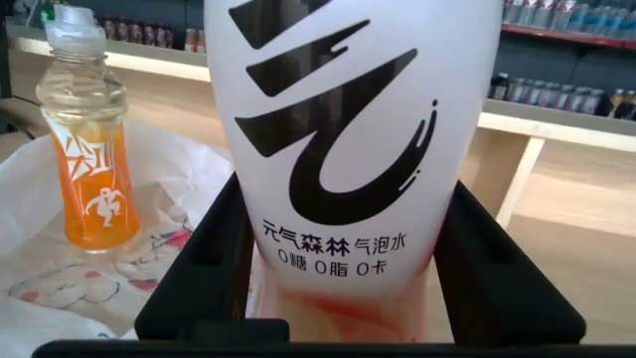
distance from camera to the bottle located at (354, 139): 67mm
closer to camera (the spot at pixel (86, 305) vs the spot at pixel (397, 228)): the spot at pixel (397, 228)
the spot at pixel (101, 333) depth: 262mm
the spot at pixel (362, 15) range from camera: 56mm
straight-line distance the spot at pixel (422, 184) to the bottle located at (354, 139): 21mm
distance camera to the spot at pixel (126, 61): 453mm
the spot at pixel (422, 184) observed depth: 76mm
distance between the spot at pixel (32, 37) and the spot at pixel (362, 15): 602mm
